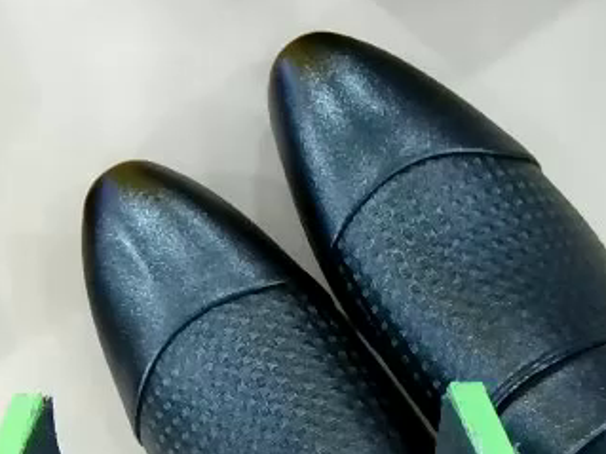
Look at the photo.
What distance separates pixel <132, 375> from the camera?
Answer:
Somewhere near 21.8 cm.
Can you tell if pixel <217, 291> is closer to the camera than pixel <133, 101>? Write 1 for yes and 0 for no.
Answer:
1
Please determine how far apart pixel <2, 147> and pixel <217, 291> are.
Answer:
approx 12.3 cm
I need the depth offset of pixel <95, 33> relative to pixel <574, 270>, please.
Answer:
by 7.7 cm
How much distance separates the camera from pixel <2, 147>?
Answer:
Close to 26.5 cm.
